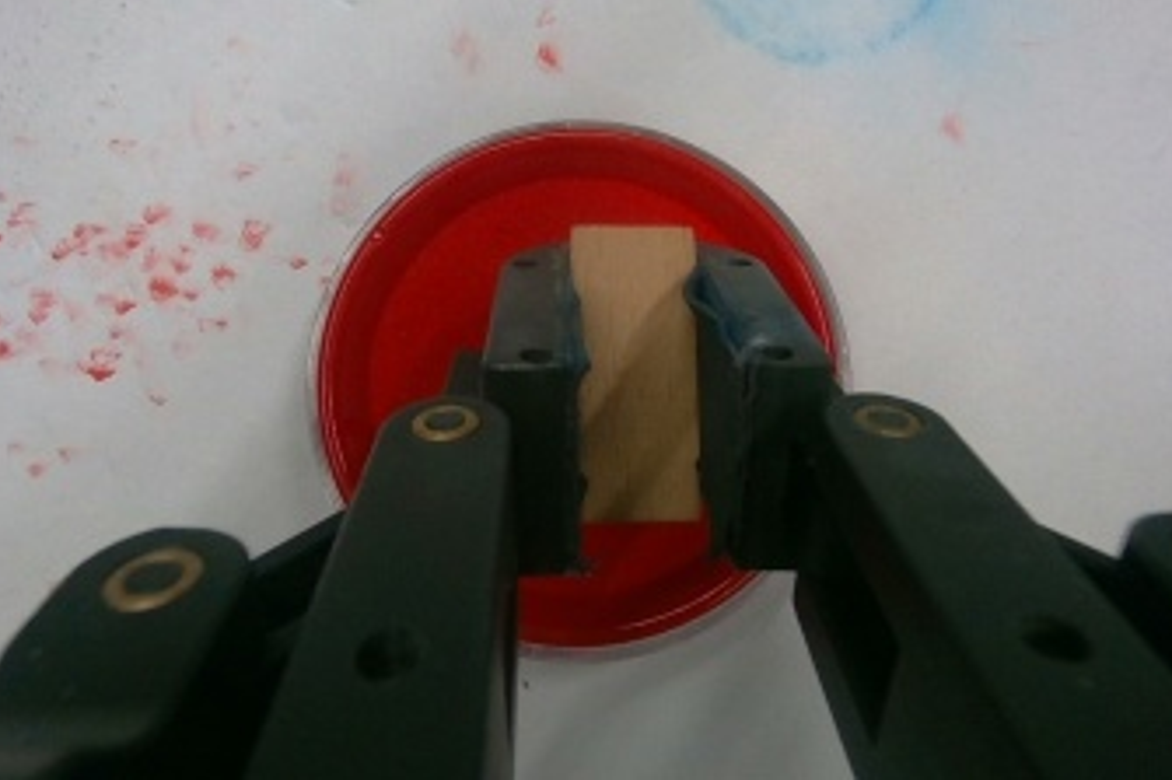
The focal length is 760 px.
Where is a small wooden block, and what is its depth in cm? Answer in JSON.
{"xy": [631, 260], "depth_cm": 10.0}
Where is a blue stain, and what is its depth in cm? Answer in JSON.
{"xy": [820, 1], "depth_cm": 13.3}
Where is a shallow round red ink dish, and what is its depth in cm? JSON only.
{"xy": [547, 176], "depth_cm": 11.7}
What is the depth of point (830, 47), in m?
0.13
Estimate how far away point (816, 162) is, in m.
0.13
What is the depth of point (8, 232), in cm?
12.9
